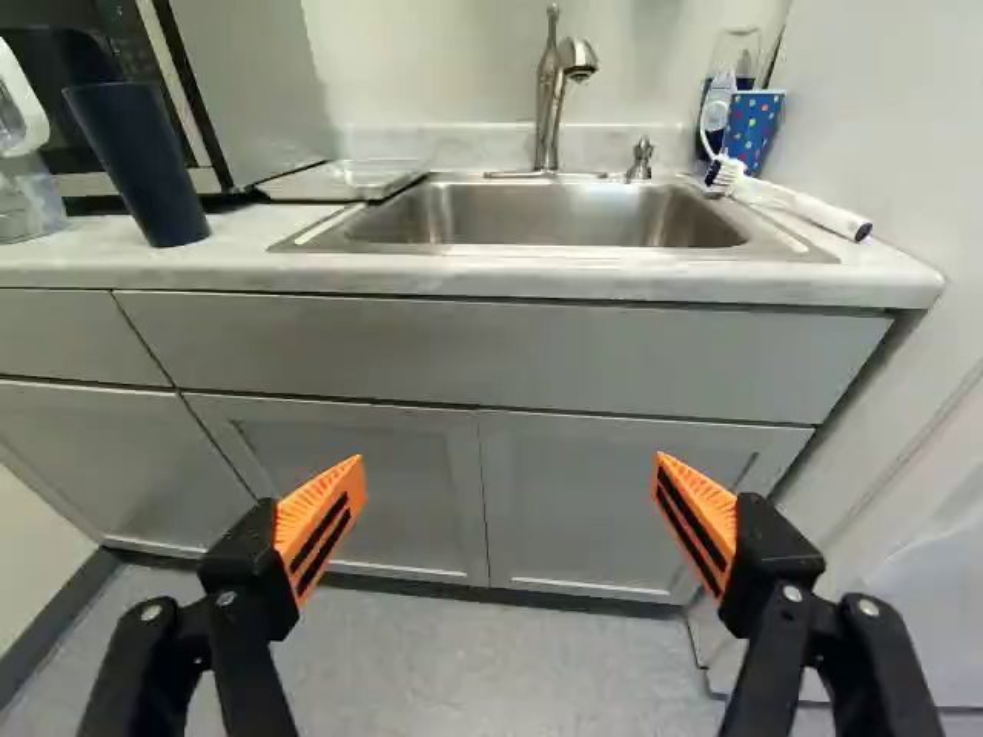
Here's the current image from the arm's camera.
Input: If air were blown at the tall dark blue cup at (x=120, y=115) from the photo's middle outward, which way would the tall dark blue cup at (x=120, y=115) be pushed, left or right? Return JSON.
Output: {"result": "left"}
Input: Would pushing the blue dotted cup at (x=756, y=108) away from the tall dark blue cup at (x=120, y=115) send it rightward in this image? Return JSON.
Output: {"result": "yes"}
